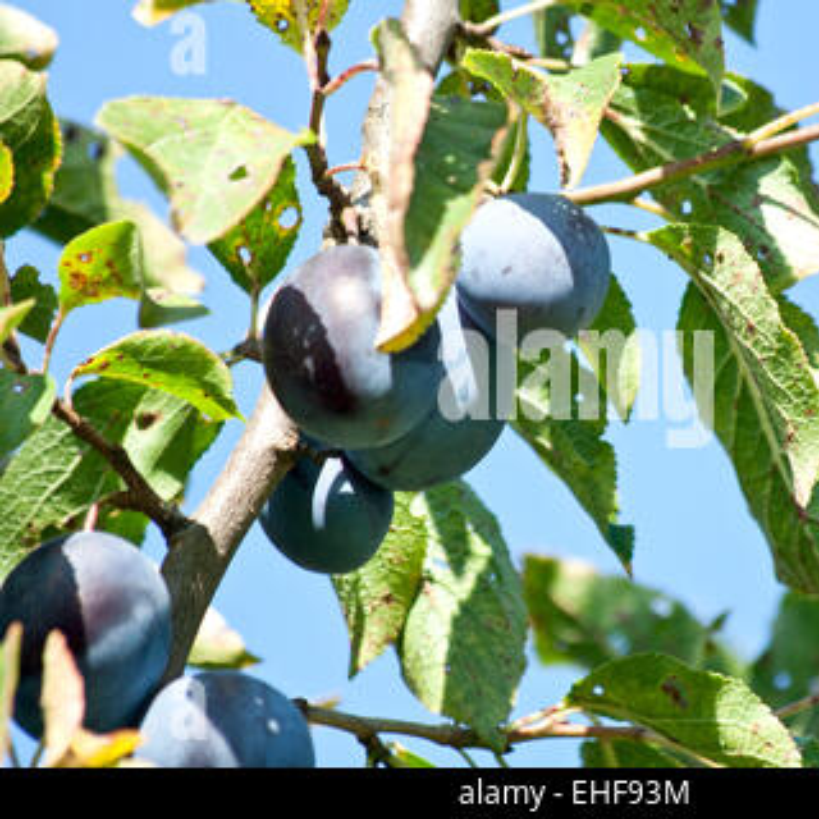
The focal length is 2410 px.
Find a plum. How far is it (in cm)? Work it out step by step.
Location: (344, 354)
Edge pixels: (300, 267), (387, 441)
Apparent span = sqrt((387 - 300)**2 + (441 - 267)**2) = 195 px
Actual span ~ 4.2 cm
Distance = focal length * actual span / apparent span = 2410 * 4.2 / 195 = 51.9 cm
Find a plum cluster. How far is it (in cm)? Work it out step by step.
Location: (418, 380)
Edge pixels: (262, 525), (574, 206)
Apparent span = sqrt((574 - 262)**2 + (525 - 206)**2) = 446 px
Actual span ~ 10.1 cm
Distance = focal length * actual span / apparent span = 2410 * 10.1 / 446 = 54.6 cm
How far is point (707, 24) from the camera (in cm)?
58.3
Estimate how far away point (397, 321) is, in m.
0.493
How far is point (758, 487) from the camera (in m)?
0.650
